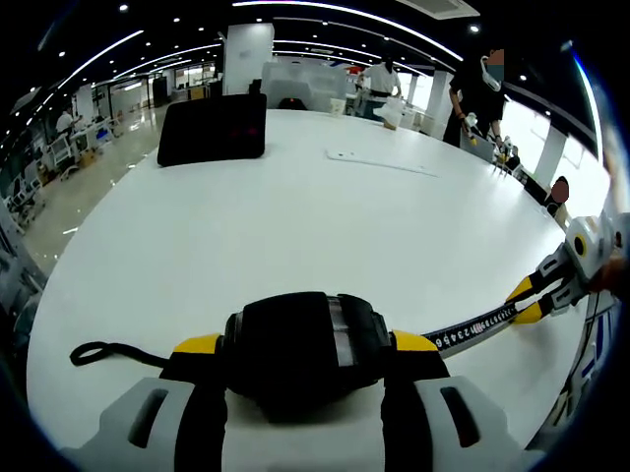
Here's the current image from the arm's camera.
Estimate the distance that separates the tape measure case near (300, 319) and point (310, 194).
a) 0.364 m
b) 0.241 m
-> b
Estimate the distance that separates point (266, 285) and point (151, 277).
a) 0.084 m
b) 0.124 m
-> b
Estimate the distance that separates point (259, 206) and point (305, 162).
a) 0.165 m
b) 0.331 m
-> a
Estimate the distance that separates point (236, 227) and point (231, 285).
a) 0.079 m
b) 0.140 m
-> a
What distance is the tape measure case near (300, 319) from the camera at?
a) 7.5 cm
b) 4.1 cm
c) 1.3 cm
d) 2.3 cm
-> a
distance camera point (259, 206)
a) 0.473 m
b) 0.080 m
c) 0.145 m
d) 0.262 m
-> d
